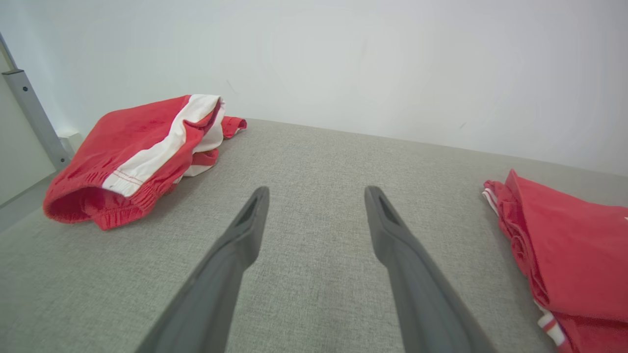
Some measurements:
(1) depth of point (429, 209)
Answer in inches.
Solution: 10.1
(2) depth of point (161, 303)
Answer in inches.
Solution: 6.6
(3) depth of point (257, 318)
Answer in inches.
Solution: 6.5
(4) depth of point (351, 277)
Answer in inches.
Solution: 7.4
(5) depth of point (119, 82)
Answer in inches.
Solution: 24.7
(6) depth of point (292, 69)
Answer in inches.
Solution: 21.7
